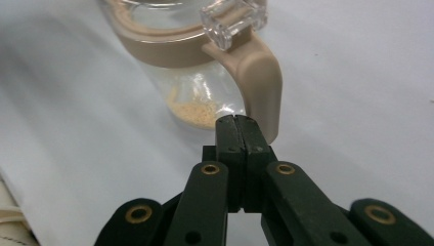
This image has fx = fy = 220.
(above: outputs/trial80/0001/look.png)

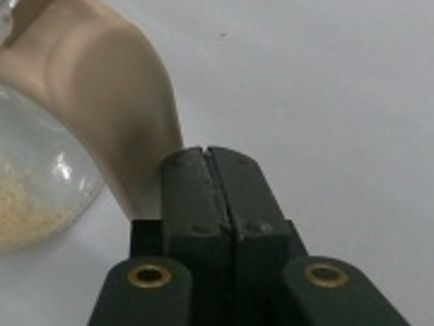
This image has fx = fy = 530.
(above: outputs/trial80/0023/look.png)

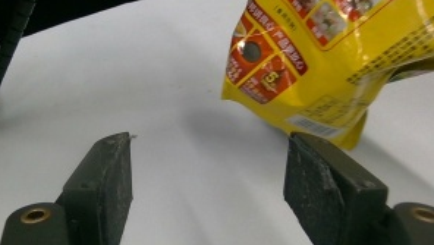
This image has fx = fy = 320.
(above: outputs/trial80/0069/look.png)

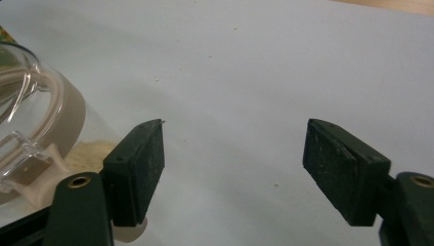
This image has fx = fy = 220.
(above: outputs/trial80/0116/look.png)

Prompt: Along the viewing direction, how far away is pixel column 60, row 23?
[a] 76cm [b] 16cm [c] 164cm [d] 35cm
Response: d

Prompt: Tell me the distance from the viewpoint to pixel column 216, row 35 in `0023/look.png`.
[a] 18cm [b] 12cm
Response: a

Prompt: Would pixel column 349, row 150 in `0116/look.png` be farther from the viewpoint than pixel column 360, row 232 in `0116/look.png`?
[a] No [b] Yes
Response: a

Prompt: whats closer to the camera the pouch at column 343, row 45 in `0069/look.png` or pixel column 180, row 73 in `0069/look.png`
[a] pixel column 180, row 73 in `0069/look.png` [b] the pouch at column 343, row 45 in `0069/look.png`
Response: b

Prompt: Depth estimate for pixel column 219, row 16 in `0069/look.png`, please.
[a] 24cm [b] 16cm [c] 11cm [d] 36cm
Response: d

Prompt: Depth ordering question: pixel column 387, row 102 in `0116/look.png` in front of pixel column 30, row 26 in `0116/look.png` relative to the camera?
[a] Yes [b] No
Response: a

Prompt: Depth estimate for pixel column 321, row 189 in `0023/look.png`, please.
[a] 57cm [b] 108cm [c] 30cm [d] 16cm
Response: d

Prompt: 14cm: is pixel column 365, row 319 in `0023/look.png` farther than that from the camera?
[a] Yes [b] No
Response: b

